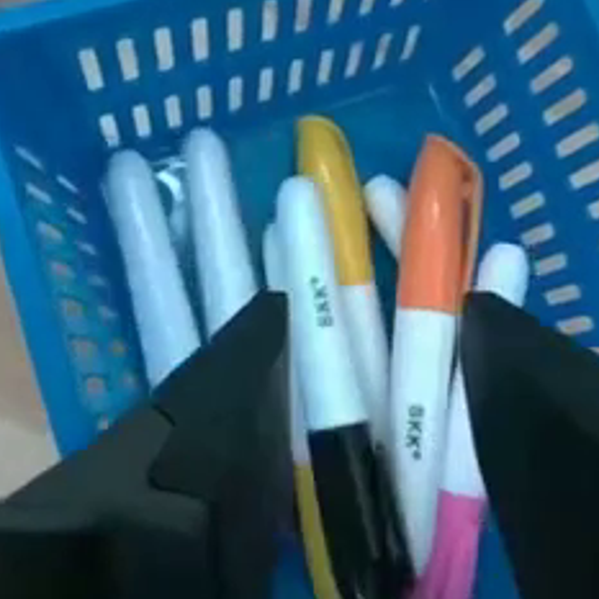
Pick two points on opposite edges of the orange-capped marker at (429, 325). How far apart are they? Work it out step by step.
Actual size ~ 7.8 cm
Opposite edges: (405, 531), (451, 143)
Size in the image = sqrt((451 - 405)**2 + (531 - 143)**2) = 391 px
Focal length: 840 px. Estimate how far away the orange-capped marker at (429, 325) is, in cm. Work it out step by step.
Distance = focal length * actual size / size in the image = 840 * 7.8 / 391 = 16.8 cm
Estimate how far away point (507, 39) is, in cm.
17.7
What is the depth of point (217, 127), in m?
0.192
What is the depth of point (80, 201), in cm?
17.2
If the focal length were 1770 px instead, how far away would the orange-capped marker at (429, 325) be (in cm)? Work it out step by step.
Distance = focal length * actual size / size in the image = 1770 * 7.8 / 391 = 35.3 cm
